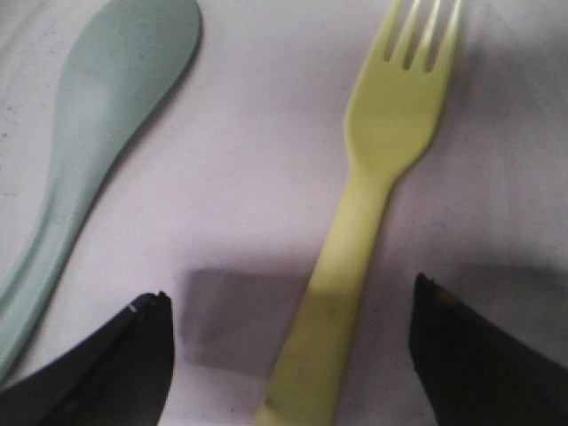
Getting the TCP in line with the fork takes thirty millimetres to the right and fifty-five millimetres up.
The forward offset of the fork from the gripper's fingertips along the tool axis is thirty millimetres.
